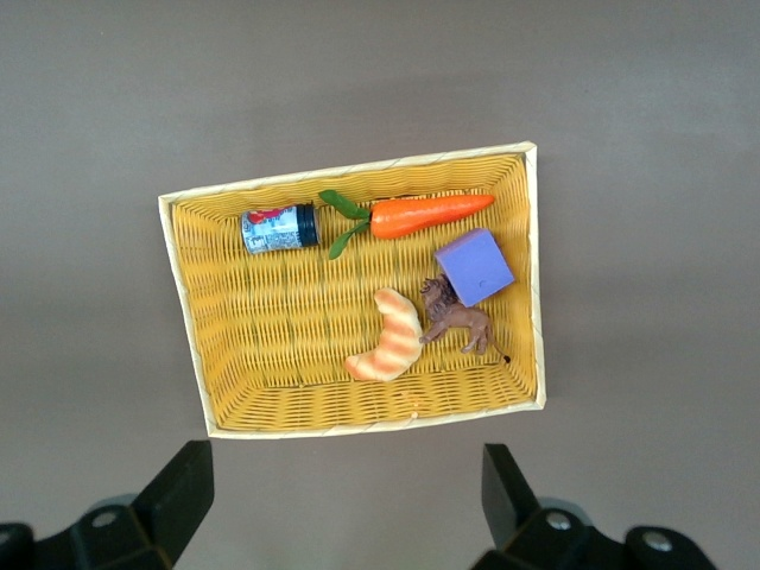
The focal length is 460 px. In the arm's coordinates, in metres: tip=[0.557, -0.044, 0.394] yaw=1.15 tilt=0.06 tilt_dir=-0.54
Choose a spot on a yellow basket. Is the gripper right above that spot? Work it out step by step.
Yellow basket: at (276, 320)
Where the gripper would land: (372, 278)
Gap right in the picture: about -0.118 m
Gap up in the picture: about -0.050 m
Picture right, in the arm's axes = (cos(yaw), sin(yaw)) = (cos(1.15), sin(1.15)) = (0.408, 0.913)
Picture up, in the arm's axes = (-sin(yaw), cos(yaw)) = (-0.913, 0.408)
Move = gap right * picture right + gap up * picture up = -0.118 * (0.408, 0.913) + (-0.050) * (-0.913, 0.408) = (-0.002, -0.128) m
Target = tip + move = (0.557, -0.044) + (-0.002, -0.128) = (0.555, -0.172) m
Distance to move = sqrt((-0.002)^2 + (-0.128)^2) = 0.128 m
Lined up (within 0.02 m)? 0.128 >= 0.02, so no
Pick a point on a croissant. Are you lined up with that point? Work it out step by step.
Croissant: at (399, 347)
Where the gripper would land: (372, 278)
Gap right in the picture: about 0.031 m
Gap up in the picture: about -0.074 m
Picture right, in the arm's axes = (cos(yaw), sin(yaw)) = (cos(1.15), sin(1.15)) = (0.408, 0.913)
Picture up, in the arm's axes = (-sin(yaw), cos(yaw)) = (-0.913, 0.408)
Move = gap right * picture right + gap up * picture up = 0.031 * (0.408, 0.913) + (-0.074) * (-0.913, 0.408) = (0.080, -0.002) m
Target = tip + move = (0.557, -0.044) + (0.080, -0.002) = (0.637, -0.046) m
Distance to move = sqrt(0.080^2 + (-0.002)^2) = 0.080 m
Lined up (within 0.02 m)? 0.080 >= 0.02, so no
